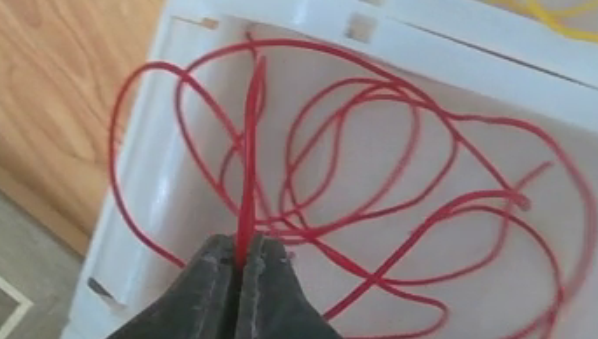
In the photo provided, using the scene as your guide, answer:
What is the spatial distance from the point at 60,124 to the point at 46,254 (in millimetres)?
49

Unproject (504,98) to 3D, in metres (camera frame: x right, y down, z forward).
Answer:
(0.052, -0.018, 0.194)

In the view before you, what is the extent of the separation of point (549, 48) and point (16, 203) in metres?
0.17

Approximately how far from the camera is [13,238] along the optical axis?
24.8 centimetres

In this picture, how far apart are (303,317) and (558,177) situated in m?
0.20

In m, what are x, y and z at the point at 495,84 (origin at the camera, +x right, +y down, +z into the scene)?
(0.050, -0.022, 0.193)

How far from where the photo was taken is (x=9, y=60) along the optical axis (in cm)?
26.5

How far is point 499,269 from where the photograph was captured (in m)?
0.28

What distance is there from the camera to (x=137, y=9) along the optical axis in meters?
0.26

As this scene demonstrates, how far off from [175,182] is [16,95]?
0.08 metres

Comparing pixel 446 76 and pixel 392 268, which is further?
pixel 392 268

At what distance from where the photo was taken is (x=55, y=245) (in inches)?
9.80

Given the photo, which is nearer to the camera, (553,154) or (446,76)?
(446,76)

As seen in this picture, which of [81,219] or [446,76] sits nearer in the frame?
[446,76]

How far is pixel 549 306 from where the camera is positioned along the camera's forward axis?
27.8 cm

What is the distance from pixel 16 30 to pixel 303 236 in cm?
12.6

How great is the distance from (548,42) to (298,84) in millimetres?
96

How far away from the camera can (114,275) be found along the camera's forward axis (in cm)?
23.3

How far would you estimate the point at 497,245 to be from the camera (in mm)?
276

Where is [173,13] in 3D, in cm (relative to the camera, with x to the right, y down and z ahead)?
(-3.8, -4.8, 22.7)

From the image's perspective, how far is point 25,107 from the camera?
0.27m
